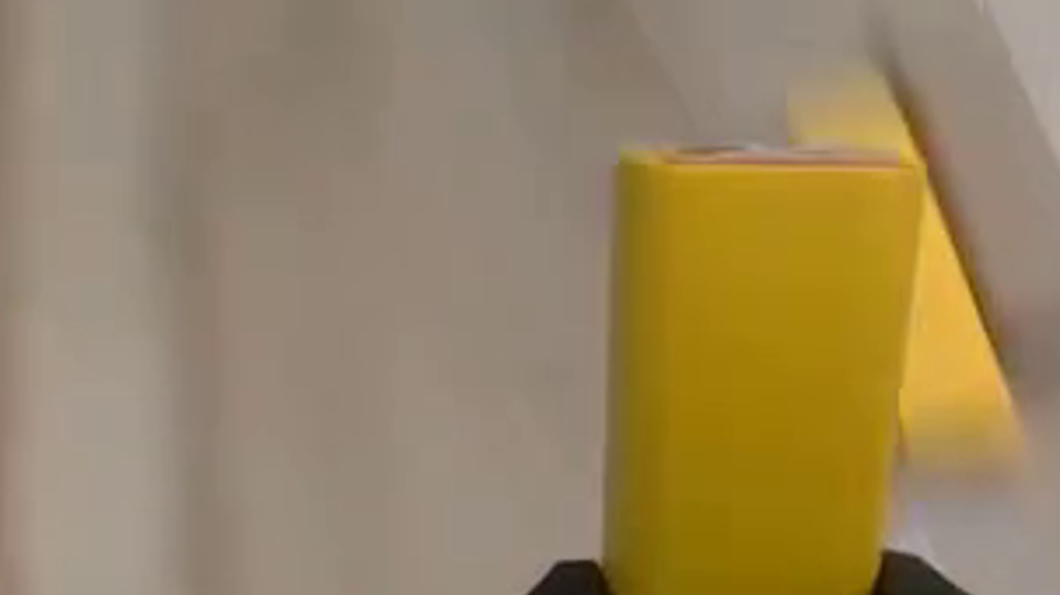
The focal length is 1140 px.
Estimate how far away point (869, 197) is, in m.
0.087
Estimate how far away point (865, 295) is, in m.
0.089
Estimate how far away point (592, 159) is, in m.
0.257
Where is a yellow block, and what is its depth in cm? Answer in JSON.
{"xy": [764, 243], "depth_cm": 8.7}
